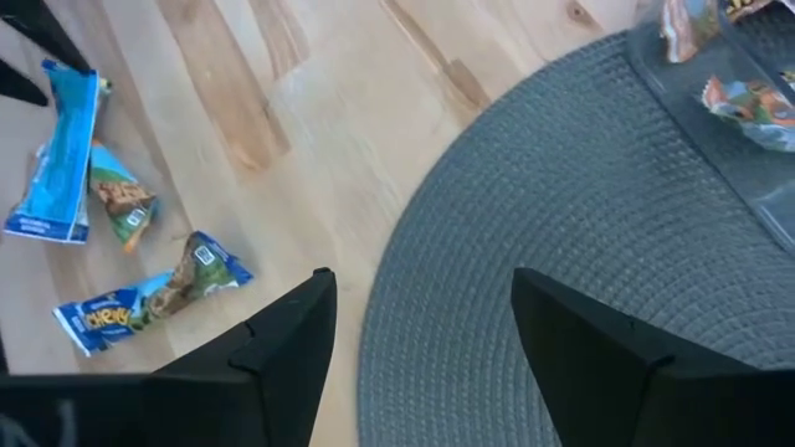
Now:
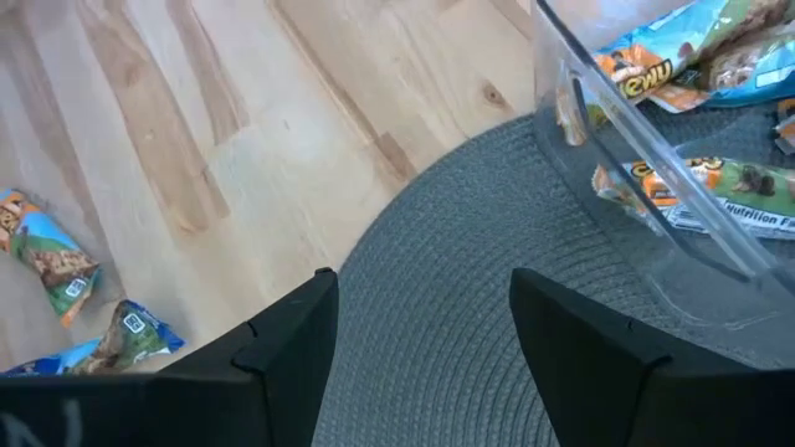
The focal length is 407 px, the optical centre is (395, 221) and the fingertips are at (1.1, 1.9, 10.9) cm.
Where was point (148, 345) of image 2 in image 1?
[218, 277]
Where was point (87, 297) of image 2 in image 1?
[146, 226]
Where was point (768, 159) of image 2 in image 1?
out of view
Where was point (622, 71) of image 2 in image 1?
out of view
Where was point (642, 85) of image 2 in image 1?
out of view
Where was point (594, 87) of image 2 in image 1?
out of view
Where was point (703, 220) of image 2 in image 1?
out of view
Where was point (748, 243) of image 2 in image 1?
out of view
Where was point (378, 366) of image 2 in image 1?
[449, 302]
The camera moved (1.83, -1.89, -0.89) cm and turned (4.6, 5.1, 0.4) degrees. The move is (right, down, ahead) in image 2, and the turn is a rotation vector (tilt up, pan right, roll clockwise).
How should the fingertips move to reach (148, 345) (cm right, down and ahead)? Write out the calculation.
In image 1: (218, 277)
Lens distortion: small
Corrected for the turn = (218, 277) rotated by (-4.6, -5.1, -0.4) degrees = (170, 316)
Parallax in y = 316 - 345 = -29 px
Pixels from centre = 316 - 221 = 95 px
Depth = (focal length * move down - pixels from centre * move ahead) / parallax = (407 * (-1.89) - 95 * (-0.89)) / (-29) = (-769.23 - (-84.55)) / (-29) = -684.68 / (-29) = 23.6 cm
Right of the camera: about -14.5 cm
Down from the camera: about 7.3 cm
Offset = (right, down, depth) - fingertips = (-14.5, 7.3, 23.6) - (1.1, 1.9, 10.9) = (-15.6, 5.4, 12.7) cm
Between the fingers? no
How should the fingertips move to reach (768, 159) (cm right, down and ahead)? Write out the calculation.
In image 1: out of view, so can't triangulate
Estimated depth: about 19.3 cm
Right of the camera: about 18.0 cm
Down from the camera: about -3.0 cm
Offset = (right, down, depth) - fingertips = (18.0, -3.0, 19.3) - (1.1, 1.9, 10.9) = (16.9, -4.9, 8.4) cm
Between the fingers? no
